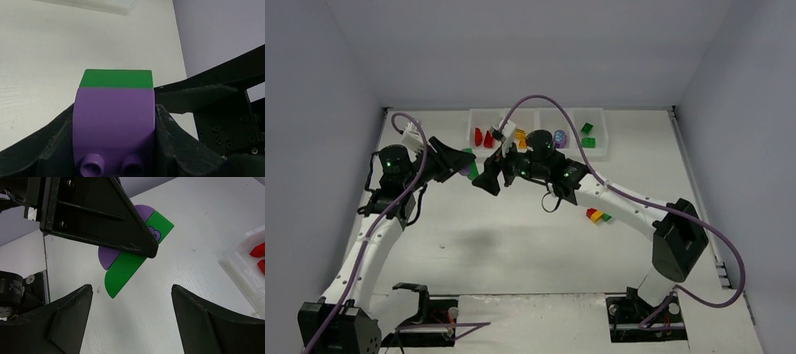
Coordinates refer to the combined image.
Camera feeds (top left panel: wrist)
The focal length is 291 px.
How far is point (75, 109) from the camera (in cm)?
10.9
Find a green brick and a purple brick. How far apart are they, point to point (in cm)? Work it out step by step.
Green brick: pixel (117, 79), depth ~ 12.2 cm
Purple brick: pixel (114, 140), depth ~ 10.6 cm
Gap across the image ~ 2.2 cm
Depth gap = 12.2 - 10.6 = 1.6 cm
Total distance = sqrt(gap across the image**2 + depth gap**2) = sqrt(2.2**2 + 1.6**2) = 2.7 cm
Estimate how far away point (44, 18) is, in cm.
45.5
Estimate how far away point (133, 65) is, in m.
0.64
